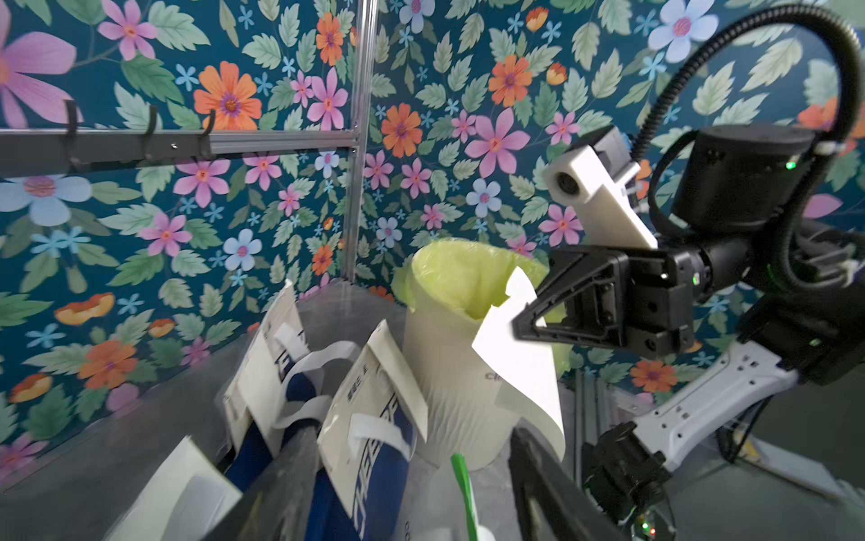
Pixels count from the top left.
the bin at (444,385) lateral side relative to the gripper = right
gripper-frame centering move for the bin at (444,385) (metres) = 0.04 to the right, then 0.25 down
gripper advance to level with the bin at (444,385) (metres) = 0.26
